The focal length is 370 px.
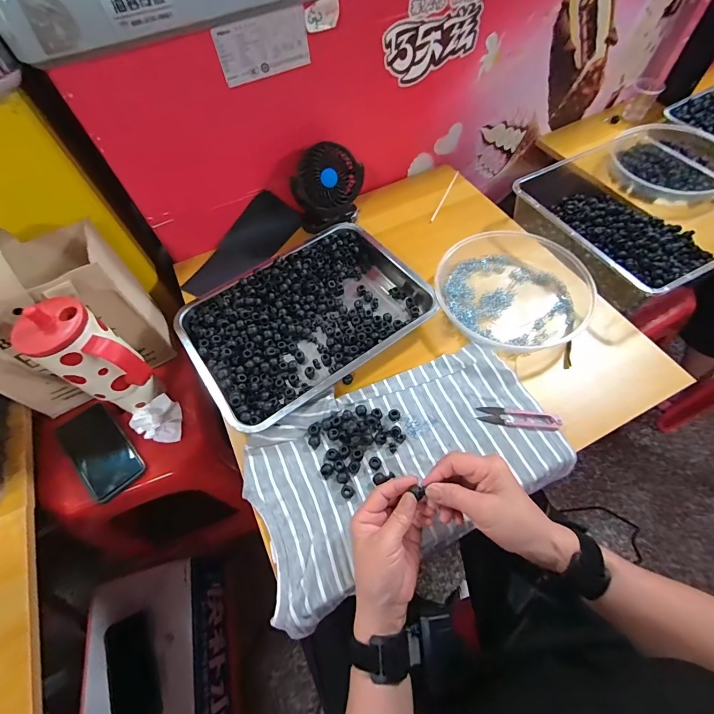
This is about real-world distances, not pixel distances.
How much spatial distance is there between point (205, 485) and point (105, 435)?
0.764ft

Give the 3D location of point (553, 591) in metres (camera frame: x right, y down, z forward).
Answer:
(0.187, 0.222, 0.348)

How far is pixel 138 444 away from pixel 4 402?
21.4 centimetres

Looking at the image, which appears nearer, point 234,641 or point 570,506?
point 234,641

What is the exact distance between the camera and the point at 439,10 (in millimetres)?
553

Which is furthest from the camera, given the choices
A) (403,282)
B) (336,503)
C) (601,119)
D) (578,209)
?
(601,119)

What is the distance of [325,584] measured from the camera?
1.317 feet

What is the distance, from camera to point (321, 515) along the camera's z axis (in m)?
0.43

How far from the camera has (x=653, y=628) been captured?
0.32m

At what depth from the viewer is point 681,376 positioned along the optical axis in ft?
1.65

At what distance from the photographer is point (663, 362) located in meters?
0.51

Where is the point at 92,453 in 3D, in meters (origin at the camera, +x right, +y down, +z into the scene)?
(-0.479, 0.175, 0.665)

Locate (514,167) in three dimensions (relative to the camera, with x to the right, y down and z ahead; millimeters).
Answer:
(384, -463, 895)

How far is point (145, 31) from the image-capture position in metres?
0.42

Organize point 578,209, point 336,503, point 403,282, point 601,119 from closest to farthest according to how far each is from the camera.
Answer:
point 336,503, point 403,282, point 578,209, point 601,119

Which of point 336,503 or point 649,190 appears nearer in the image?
point 336,503

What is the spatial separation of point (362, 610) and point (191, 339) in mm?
415

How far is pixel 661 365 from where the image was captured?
1.686 ft

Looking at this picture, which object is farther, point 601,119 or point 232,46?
point 601,119

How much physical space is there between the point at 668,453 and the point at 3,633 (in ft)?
4.44

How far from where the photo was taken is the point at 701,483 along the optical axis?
924 mm

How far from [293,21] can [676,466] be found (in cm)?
125.4

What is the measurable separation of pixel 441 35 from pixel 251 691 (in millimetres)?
1259
